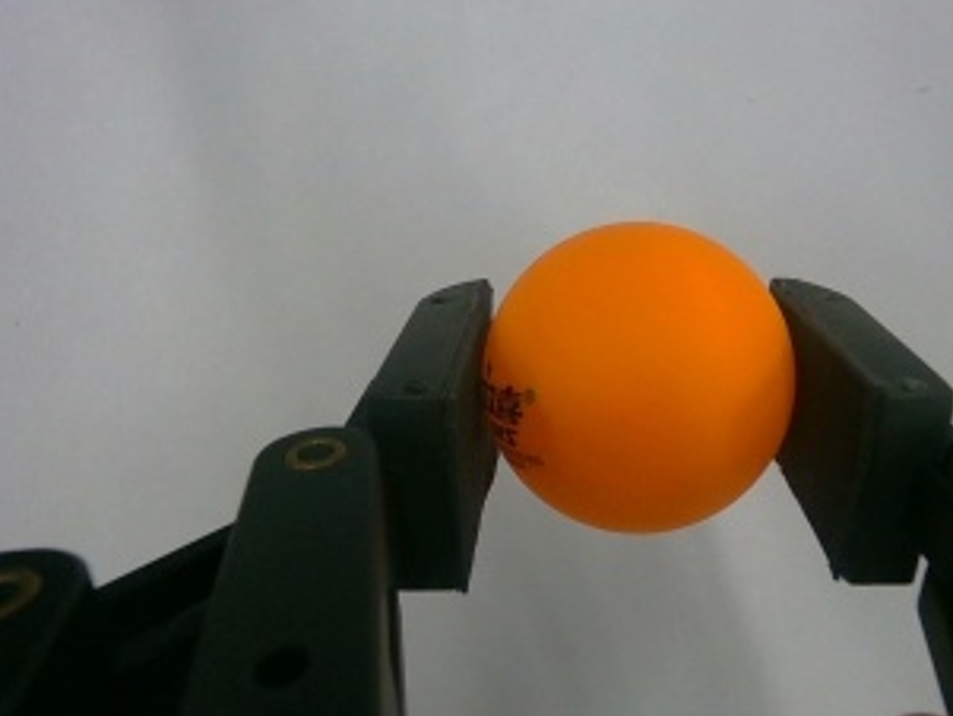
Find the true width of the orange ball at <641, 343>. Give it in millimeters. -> ~41 mm
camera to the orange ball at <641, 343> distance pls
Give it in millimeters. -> ~85 mm
